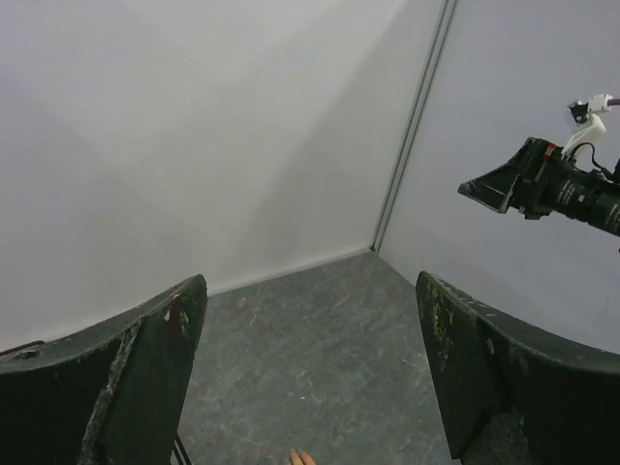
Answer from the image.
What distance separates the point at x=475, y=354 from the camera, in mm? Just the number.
96

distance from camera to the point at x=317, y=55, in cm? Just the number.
81.1

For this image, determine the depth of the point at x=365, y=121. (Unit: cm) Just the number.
99.1

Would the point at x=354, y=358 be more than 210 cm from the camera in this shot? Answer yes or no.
No.

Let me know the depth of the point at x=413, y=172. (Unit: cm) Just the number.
111.7

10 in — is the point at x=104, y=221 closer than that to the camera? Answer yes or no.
No.

